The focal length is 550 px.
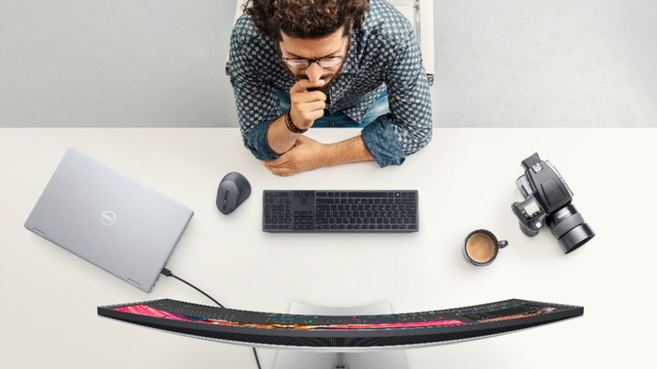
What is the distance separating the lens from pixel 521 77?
216cm

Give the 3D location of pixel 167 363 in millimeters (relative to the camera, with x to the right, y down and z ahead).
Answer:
(-370, 412, 1258)

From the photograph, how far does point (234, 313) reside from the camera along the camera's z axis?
1012mm

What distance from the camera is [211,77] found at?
7.17 ft

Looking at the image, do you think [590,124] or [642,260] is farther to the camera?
[590,124]

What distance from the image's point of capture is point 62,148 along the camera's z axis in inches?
54.4

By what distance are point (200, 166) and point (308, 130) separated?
28 cm

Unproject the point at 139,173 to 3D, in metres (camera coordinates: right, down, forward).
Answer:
(-0.47, -0.03, 1.37)

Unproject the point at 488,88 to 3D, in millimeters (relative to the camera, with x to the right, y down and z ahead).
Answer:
(623, -376, 2153)

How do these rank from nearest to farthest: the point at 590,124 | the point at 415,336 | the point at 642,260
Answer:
1. the point at 415,336
2. the point at 642,260
3. the point at 590,124

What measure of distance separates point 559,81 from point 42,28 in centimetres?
207

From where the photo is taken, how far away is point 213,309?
104 centimetres

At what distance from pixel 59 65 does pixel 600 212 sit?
2019 millimetres

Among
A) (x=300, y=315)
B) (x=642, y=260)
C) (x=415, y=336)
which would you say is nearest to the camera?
(x=415, y=336)

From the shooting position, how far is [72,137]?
4.56ft

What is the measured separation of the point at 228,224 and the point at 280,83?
374 millimetres

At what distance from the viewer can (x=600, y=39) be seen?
217 centimetres

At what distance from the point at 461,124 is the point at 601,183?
86cm

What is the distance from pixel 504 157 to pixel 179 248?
821 millimetres

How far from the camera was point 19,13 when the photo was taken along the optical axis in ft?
7.41

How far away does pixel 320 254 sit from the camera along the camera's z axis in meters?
1.31

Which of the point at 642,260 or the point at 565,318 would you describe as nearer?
the point at 565,318

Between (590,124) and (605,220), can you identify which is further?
(590,124)
